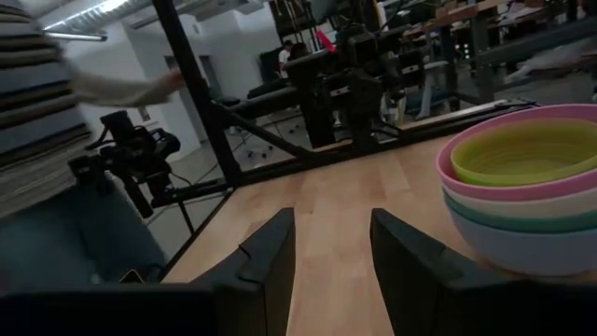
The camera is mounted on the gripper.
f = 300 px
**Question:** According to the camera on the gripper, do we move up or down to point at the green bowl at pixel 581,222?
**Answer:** down

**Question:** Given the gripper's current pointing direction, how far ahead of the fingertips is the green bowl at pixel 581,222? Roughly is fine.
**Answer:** 4 inches

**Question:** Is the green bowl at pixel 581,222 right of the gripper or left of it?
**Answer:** right

